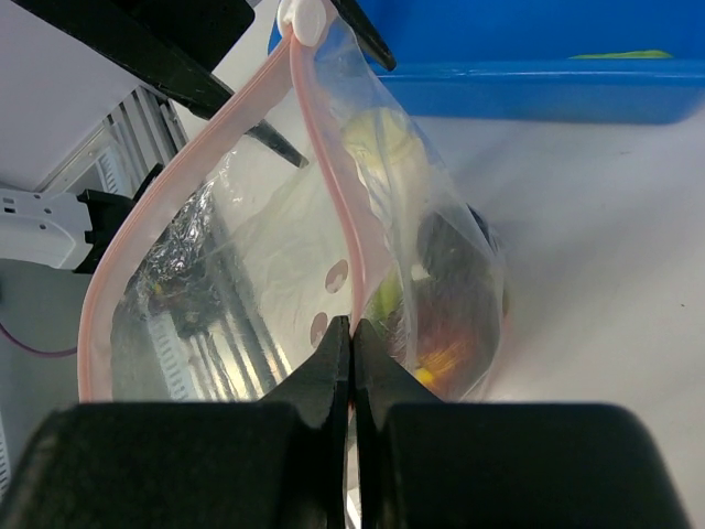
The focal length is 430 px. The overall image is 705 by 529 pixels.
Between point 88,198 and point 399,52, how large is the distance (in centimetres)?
37.3

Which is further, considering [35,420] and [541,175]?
[35,420]

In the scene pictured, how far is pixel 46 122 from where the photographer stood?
0.65 m

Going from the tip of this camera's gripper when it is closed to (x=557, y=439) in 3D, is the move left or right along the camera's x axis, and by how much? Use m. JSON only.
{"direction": "right", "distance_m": 0.017}

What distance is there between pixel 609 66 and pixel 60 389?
75.7 cm

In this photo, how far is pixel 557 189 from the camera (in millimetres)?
399

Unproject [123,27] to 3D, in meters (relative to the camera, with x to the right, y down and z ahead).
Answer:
(-0.088, -0.092, 0.161)

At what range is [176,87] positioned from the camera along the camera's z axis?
0.18 m

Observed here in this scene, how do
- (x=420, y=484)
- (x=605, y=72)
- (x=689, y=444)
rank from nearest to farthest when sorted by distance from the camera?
(x=420, y=484) < (x=605, y=72) < (x=689, y=444)

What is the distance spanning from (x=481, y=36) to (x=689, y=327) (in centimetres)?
34.1

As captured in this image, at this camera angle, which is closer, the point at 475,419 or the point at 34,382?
the point at 475,419

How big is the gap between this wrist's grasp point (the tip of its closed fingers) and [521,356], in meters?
0.29

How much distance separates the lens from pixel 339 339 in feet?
0.38

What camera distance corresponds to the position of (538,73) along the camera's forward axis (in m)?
0.30

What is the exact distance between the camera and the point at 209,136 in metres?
0.16

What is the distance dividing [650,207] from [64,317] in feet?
2.48

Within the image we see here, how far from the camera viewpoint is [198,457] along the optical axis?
32 mm

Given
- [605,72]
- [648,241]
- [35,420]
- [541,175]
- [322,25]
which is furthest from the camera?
[35,420]

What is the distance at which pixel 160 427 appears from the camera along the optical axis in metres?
0.03

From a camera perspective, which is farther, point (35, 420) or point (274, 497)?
point (35, 420)

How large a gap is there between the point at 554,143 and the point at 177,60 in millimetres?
351

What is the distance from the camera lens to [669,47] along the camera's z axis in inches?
14.85

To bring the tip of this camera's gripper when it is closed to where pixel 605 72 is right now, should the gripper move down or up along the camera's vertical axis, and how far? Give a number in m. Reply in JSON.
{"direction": "up", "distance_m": 0.149}

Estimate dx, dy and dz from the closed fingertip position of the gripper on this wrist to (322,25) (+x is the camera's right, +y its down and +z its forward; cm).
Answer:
(-1.0, -10.5, 0.2)

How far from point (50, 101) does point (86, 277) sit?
0.26 m

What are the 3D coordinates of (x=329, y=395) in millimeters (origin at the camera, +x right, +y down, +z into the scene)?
(-5, 24, 81)

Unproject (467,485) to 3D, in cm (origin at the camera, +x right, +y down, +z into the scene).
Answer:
(0.8, 1.5, 3.0)
